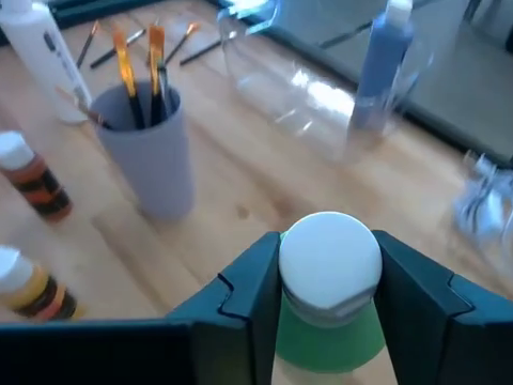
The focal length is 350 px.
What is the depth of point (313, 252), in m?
0.091
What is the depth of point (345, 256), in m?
0.091
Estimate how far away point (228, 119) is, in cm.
48.1
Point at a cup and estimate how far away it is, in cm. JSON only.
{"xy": [148, 151], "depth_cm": 28.8}
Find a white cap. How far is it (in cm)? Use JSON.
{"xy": [0, 267], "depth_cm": 22.4}
